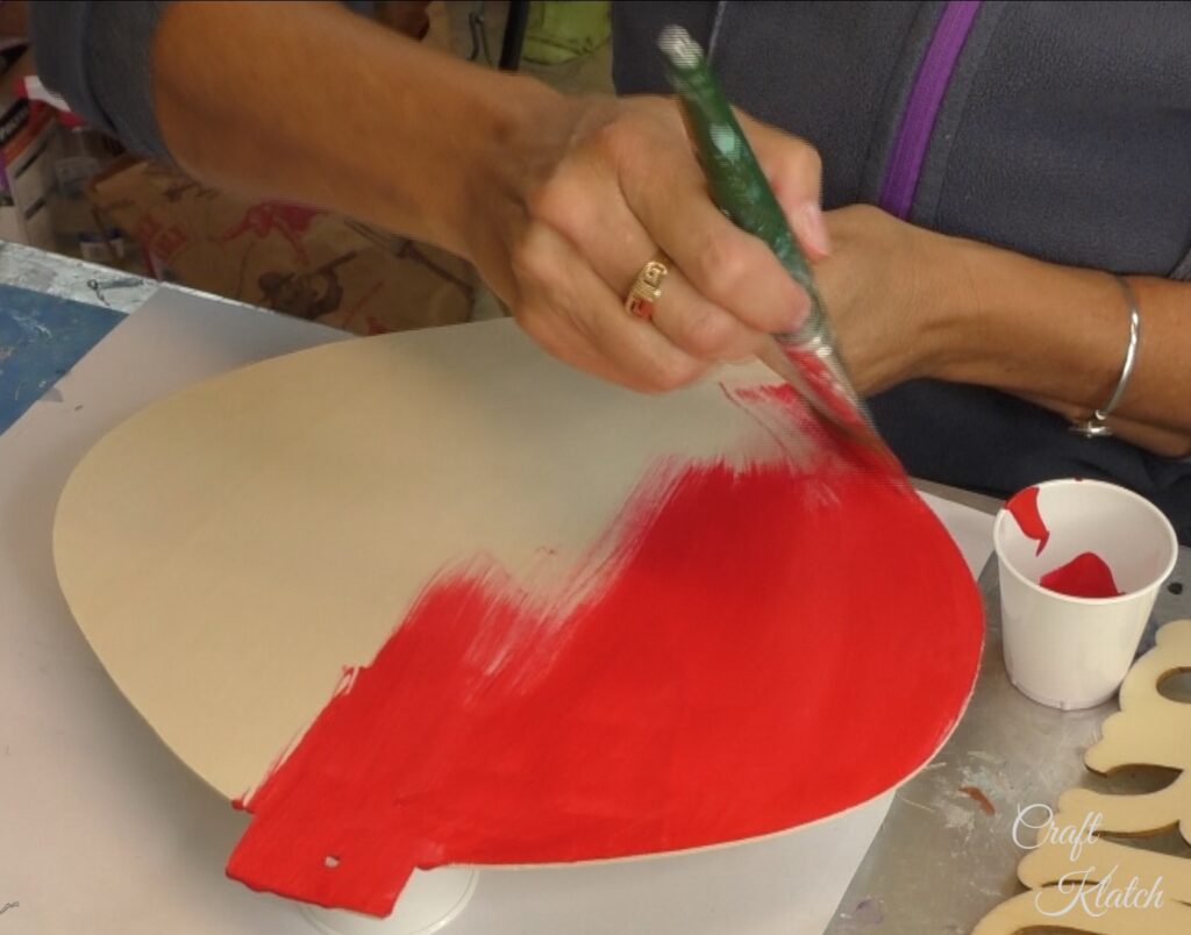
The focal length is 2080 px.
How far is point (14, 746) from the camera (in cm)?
68.3
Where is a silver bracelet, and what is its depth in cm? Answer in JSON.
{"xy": [1126, 371], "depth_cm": 77.4}
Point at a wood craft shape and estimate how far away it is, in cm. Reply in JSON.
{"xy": [512, 607], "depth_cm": 67.7}
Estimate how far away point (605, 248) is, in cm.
63.7
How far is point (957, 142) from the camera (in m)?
0.787
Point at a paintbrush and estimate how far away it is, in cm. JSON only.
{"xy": [774, 230], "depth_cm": 61.3}
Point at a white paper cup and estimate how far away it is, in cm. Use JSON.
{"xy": [1078, 626], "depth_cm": 66.7}
